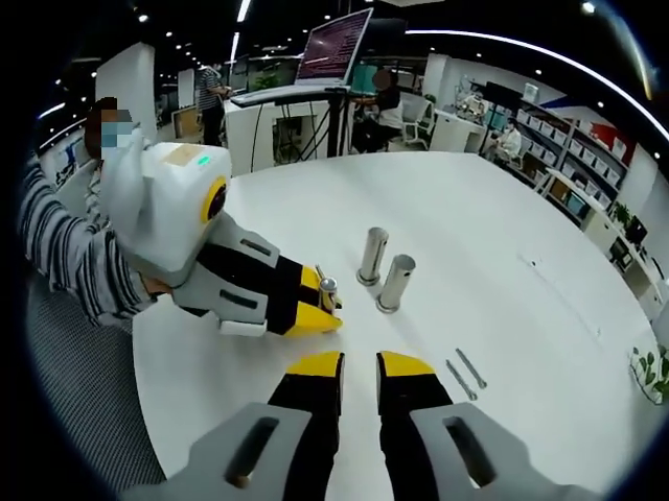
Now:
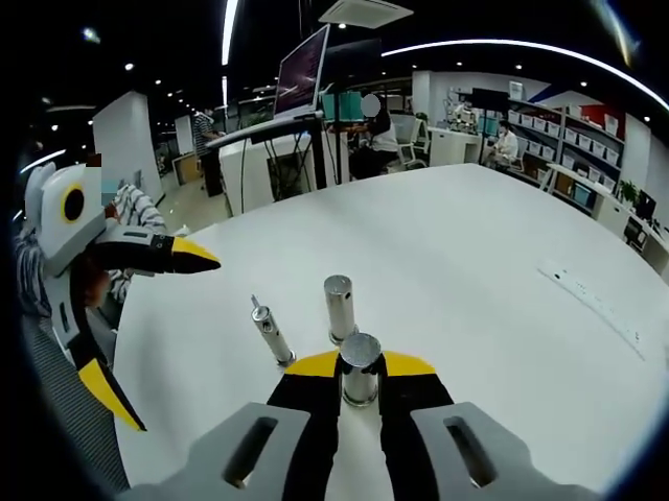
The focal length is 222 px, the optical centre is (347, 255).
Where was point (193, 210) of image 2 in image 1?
hidden
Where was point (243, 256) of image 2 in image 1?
[270, 208]
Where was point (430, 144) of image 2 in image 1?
[434, 126]
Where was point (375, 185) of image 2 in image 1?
[386, 161]
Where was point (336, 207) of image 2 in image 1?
[348, 176]
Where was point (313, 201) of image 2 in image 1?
[327, 169]
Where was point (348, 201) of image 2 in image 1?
[360, 173]
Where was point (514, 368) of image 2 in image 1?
[492, 325]
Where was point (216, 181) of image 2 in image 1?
[215, 136]
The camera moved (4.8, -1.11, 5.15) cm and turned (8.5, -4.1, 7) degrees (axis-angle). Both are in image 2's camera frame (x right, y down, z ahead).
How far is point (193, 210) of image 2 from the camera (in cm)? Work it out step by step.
In image 1: hidden, so can't triangulate
Estimated depth: about 254.6 cm
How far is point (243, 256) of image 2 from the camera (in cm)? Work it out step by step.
In image 1: (270, 208)
Lens distortion: too large to triangulate
Estimated depth: about 29.5 cm
